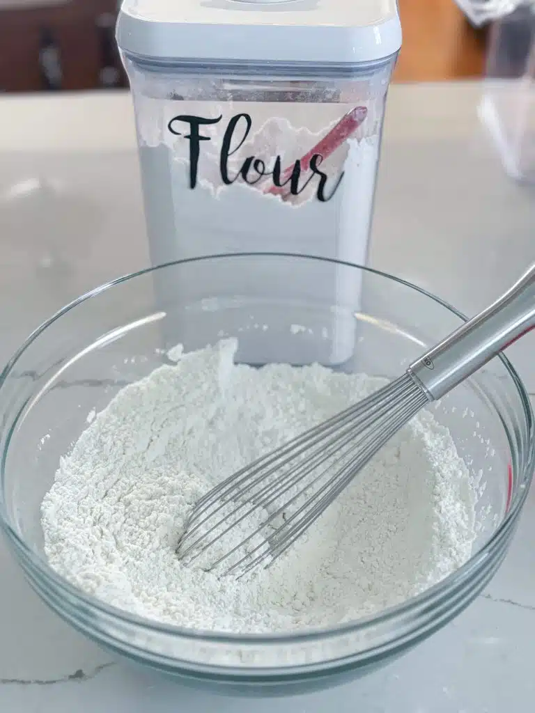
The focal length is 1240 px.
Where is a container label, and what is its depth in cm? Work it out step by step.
Pixel: (264, 153)
Endpoints: (173, 145), (344, 160)
Size in the image = √((344 - 173)² + (160 - 145)²) = 172 px
True size ≈ 9.8 cm
Distance = focal length × true size / size in the image = 1240 × 9.8 / 172 = 70.7 cm
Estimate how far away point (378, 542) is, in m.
0.658
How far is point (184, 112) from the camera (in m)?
0.693
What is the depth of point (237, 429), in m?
0.727
